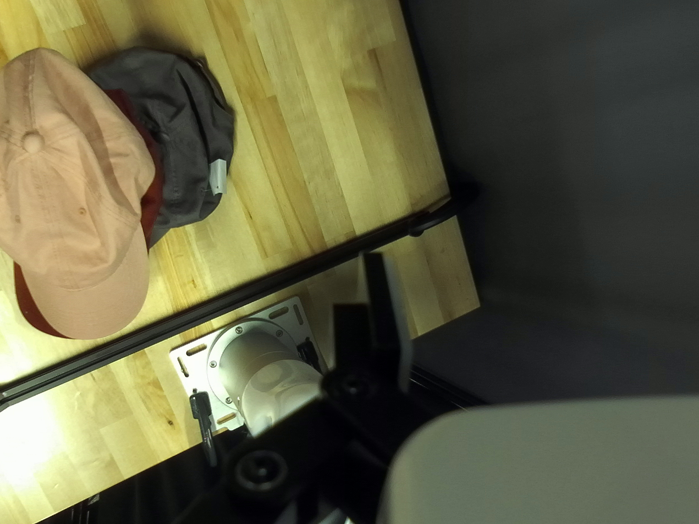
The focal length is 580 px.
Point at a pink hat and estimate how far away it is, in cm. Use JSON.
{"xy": [56, 155], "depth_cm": 52.2}
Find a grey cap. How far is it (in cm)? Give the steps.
Position in the image: (166, 81)
Edges: (142, 47), (205, 216)
Apparent span = sqrt((205 - 142)^2 + (216 - 47)^2) = 180 px
Actual span: about 18.6 cm
Distance from the camera = focal length * actual span / apparent span = 580 * 18.6 / 180 = 59.9 cm
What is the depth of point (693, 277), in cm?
53.9
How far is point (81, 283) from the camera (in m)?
0.57
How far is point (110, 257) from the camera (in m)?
0.56
